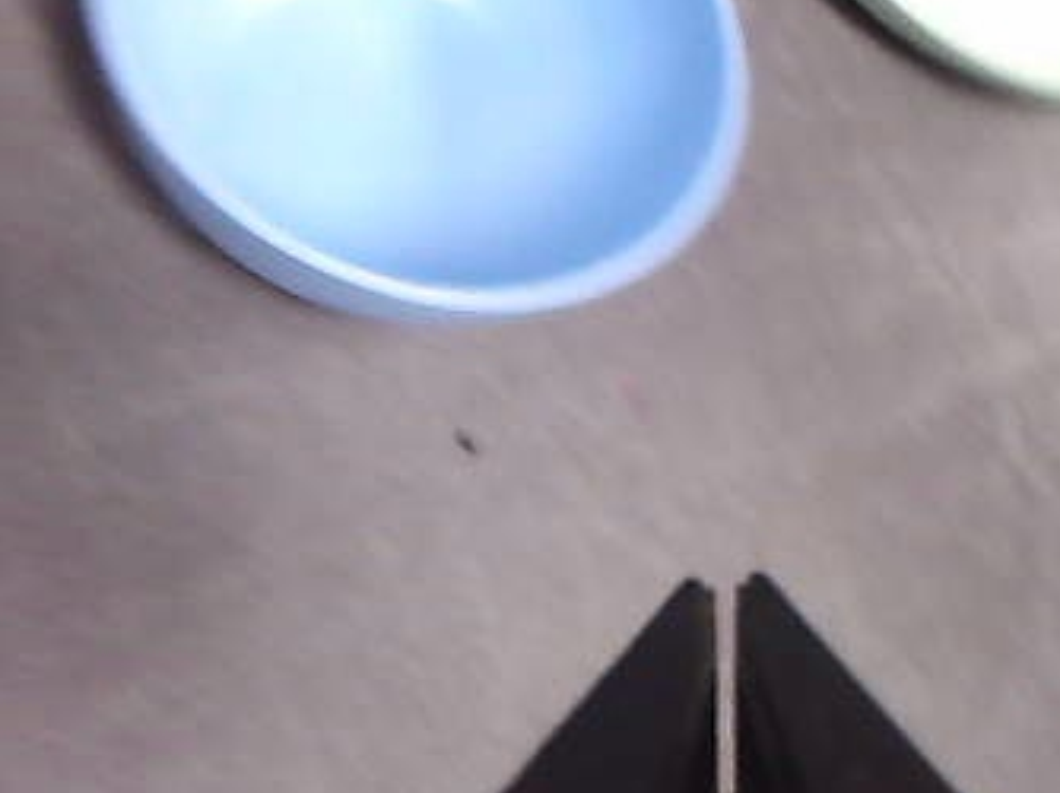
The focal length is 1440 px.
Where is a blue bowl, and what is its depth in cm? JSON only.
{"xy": [420, 36], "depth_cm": 34.7}
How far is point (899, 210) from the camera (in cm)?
40.9
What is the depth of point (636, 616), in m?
0.323
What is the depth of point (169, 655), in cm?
27.5
